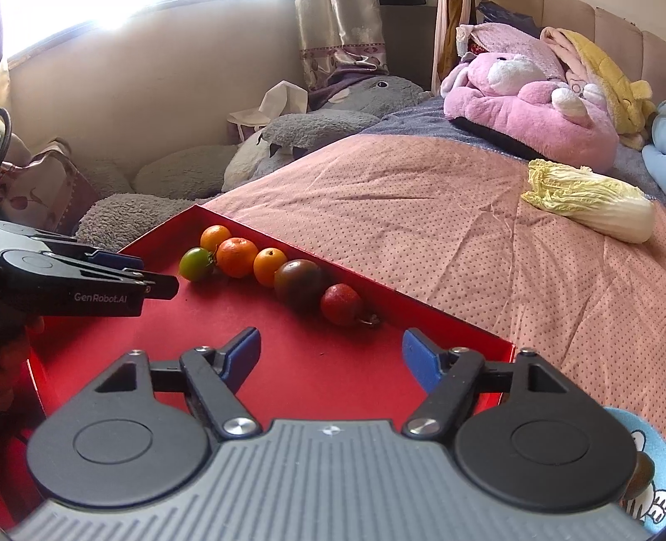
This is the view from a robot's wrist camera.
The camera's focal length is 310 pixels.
Q1. As the camera sees it, on which side, right or left, is the small red fruit at <341, 304> free to be touched without a sideways swipe also catching the napa cabbage?
A1. Left.

Q2. Coming at the napa cabbage from the side opposite the small red fruit at <341, 304>: is that the right or left in the camera image?
A2. Right.

Q3. If the green tomato at <195, 263> were knocked directly away from the dark brown tomato at <298, 280>, would it slide toward the right or left edge of the picture?
A3. Left.

Q4. If a robot mixed up left and right and fetched what it thought was the left one of the dark brown tomato at <298, 280> and the green tomato at <195, 263> in this image, which would it bring, the green tomato at <195, 263> or the dark brown tomato at <298, 280>?
A4. The dark brown tomato.

Q5. Would the NumPy slice img[:, img.shape[1] // 2:] include the part of the red tray at <233, 316>?
A5. No.

